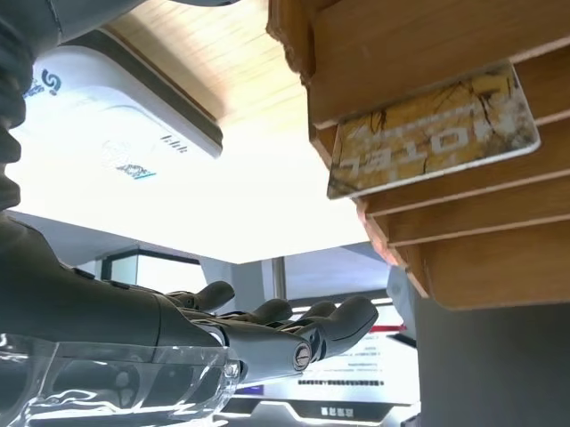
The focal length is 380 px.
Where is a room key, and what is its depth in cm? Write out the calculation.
Location: (435, 131)
Edges: (331, 155), (528, 105)
Apparent size = sqrt((528 - 331)^2 + (155 - 105)^2) = 203 px
Real size: about 5.2 cm
Depth = focal length * real size / apparent size = 380 * 5.2 / 203 = 9.7 cm
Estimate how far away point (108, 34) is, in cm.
18.7
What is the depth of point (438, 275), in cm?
21.0
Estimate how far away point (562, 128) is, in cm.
13.0
